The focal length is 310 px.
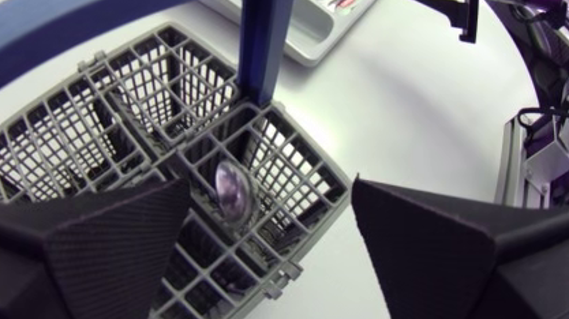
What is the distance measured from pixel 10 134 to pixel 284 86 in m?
0.258

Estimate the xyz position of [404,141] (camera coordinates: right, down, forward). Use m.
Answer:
(0.133, -0.017, 0.326)

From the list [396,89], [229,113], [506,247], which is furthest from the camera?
[396,89]

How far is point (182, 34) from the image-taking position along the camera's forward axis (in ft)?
0.547

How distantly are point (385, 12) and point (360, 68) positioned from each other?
0.152 m

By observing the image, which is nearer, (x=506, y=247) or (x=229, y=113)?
(x=506, y=247)

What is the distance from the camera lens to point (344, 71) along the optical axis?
348 mm

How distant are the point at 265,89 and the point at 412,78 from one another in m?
0.293

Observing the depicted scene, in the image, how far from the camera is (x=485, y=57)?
456 mm

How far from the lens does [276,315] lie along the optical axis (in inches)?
8.85

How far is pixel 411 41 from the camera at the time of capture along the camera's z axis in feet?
1.347

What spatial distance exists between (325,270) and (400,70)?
270 mm

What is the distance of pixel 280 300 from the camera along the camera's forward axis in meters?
0.231

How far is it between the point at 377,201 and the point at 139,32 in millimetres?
326

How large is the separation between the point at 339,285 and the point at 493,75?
0.445 m

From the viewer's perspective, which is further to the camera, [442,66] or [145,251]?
[442,66]

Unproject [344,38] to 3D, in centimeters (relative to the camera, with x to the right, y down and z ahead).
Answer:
(8.0, -15.4, 37.4)

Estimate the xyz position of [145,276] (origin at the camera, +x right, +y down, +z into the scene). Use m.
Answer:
(-0.038, 0.035, 0.077)

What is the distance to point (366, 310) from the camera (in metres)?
0.242

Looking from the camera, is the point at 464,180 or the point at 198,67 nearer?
the point at 198,67

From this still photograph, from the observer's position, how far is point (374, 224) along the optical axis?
3.74 inches

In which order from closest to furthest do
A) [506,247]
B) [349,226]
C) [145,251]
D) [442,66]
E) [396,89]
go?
[506,247]
[145,251]
[349,226]
[396,89]
[442,66]

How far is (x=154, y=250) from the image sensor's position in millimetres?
83
